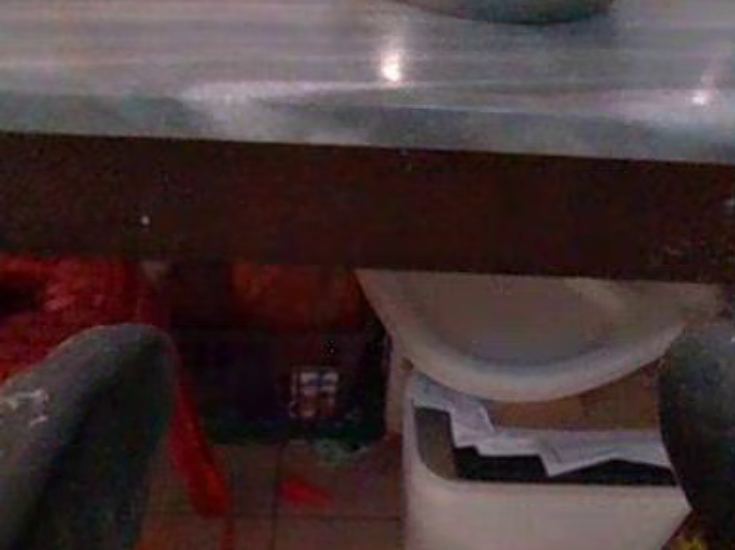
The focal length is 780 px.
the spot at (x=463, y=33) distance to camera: 29.1 centimeters.
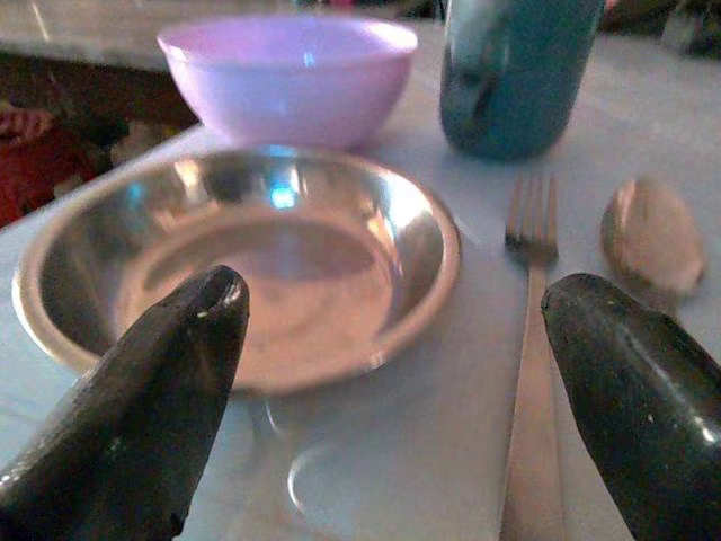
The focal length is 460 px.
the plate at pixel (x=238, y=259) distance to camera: 19.3 centimeters.
